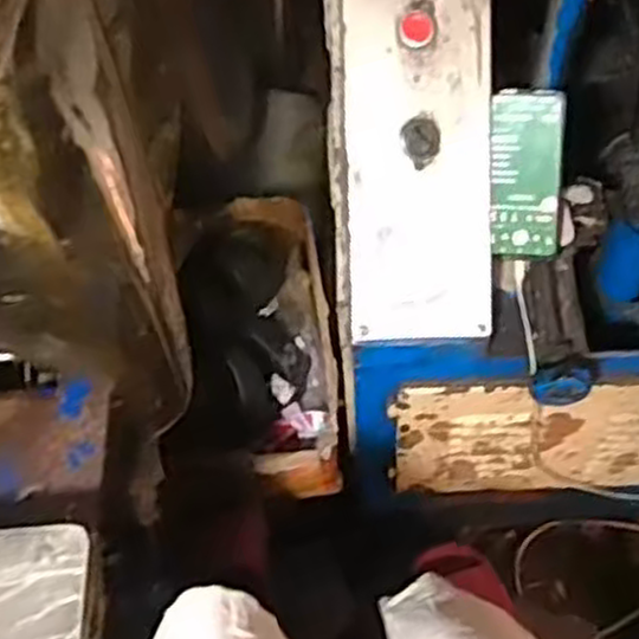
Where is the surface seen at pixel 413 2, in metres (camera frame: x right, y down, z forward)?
(0.083, -0.266, 0.775)

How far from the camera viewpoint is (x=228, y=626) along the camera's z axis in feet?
1.79

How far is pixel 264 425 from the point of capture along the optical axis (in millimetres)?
1133

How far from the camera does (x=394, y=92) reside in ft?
2.59

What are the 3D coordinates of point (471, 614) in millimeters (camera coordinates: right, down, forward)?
(123, 239, 704)

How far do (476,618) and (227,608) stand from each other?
0.25 meters

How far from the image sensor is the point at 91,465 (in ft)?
2.38

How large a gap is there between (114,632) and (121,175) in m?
0.34

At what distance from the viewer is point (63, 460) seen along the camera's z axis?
0.73 m

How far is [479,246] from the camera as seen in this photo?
81.0 centimetres

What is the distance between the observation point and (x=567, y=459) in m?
1.04

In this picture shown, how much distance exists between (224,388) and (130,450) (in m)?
0.25

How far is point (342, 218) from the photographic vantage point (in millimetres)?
818

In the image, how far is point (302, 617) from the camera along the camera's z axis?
1375 mm

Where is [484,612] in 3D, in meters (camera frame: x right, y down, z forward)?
(0.138, 0.244, 0.723)

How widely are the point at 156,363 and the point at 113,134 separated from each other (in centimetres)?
18.9

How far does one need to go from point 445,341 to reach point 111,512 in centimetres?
32.4
